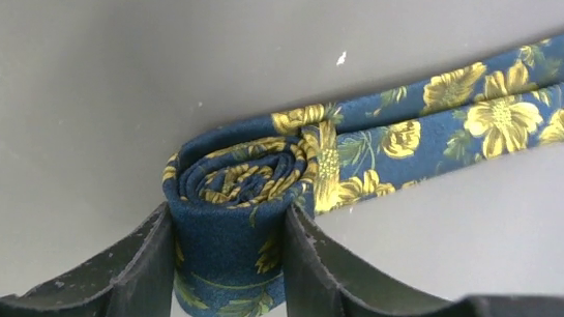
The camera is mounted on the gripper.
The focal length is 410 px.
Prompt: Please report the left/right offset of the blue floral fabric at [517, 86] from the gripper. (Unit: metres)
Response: From here, 0.157 meters right.

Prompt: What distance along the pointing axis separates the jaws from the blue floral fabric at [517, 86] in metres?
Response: Approx. 0.091 meters.

